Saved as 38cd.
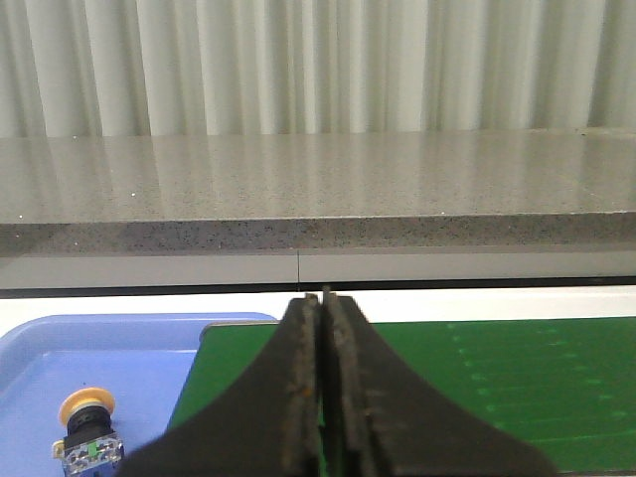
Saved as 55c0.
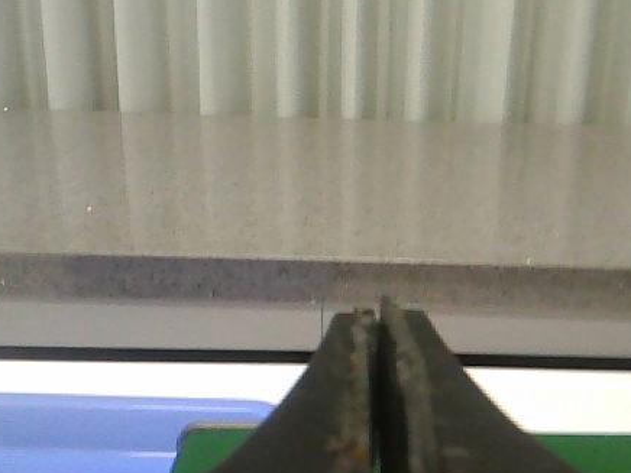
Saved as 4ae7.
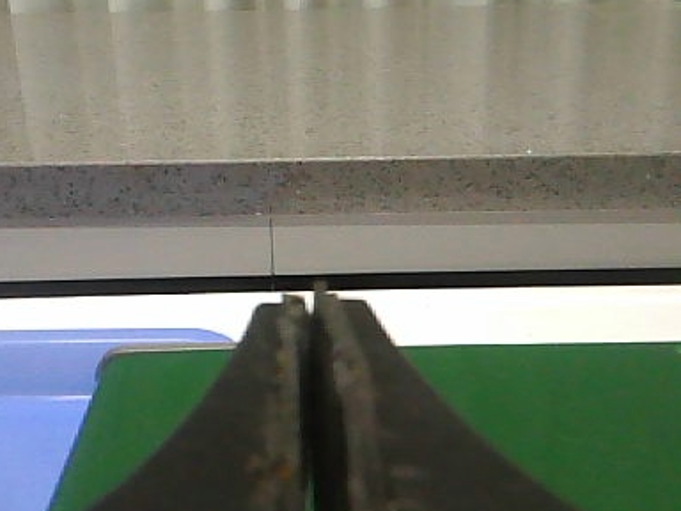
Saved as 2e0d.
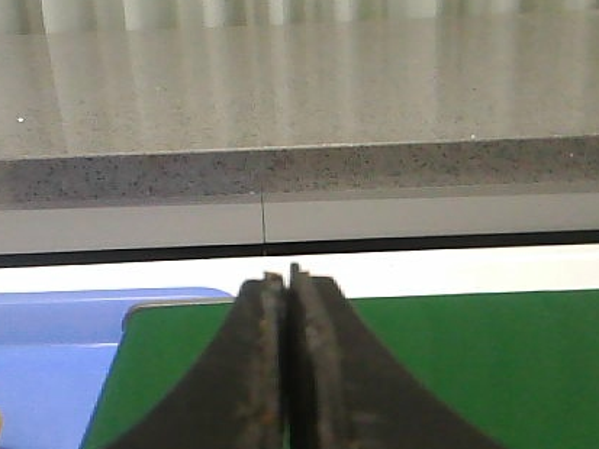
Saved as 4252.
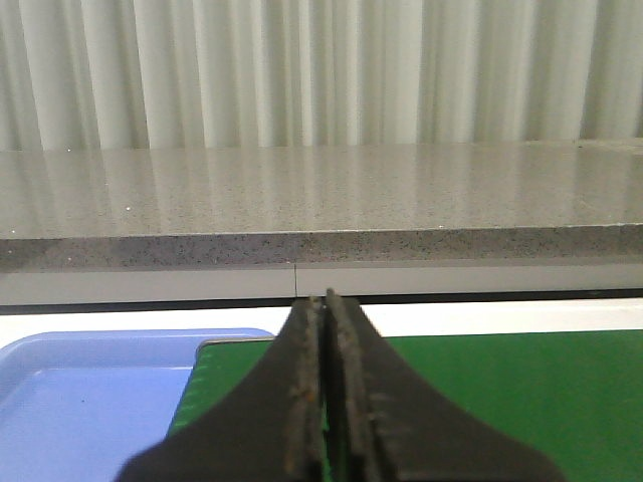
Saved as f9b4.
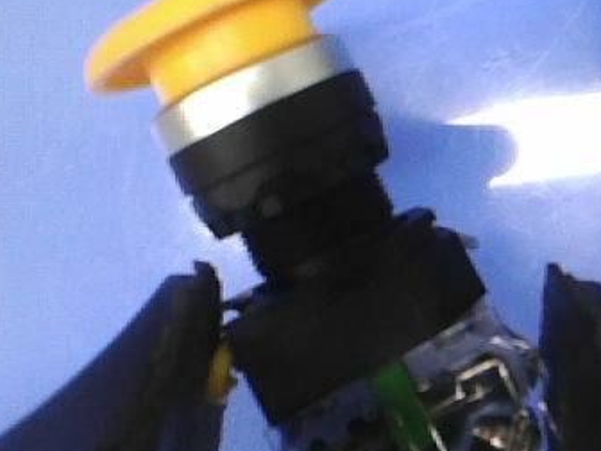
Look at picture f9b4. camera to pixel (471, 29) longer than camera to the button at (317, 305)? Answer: yes
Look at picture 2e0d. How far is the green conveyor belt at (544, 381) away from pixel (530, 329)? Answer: Around 0.040 meters, point to point.
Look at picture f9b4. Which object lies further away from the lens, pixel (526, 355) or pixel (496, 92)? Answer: Farther: pixel (496, 92)
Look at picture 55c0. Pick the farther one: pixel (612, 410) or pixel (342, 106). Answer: Looks like pixel (342, 106).
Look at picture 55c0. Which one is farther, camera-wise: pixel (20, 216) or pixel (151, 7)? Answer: The farther one is pixel (151, 7).
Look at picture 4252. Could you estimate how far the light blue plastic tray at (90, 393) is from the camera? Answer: About 0.440 meters from the camera.
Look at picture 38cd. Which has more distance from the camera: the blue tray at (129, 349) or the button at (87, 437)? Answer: The farther one is the blue tray.
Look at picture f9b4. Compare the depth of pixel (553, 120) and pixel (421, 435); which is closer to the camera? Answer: Pretty sure it's pixel (421, 435).
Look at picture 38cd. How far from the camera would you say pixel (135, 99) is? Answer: Roughly 1.069 meters from the viewpoint.
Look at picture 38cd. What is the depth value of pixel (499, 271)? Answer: I'd estimate 0.592 meters.
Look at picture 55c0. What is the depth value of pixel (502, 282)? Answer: That's 0.577 meters.
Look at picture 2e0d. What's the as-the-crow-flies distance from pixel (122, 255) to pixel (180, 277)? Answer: That's roughly 0.070 meters.
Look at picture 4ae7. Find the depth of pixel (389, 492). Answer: About 0.074 meters from the camera.
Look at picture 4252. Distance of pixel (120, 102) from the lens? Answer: Depth: 1.060 meters.
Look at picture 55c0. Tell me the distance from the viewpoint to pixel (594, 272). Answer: It's roughly 0.567 meters from the lens.
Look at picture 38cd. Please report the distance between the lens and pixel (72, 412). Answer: Looks like 0.358 meters.
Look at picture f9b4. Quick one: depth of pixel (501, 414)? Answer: I'd say 0.116 meters.
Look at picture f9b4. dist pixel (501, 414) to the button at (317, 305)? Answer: Straight line: 0.028 meters.
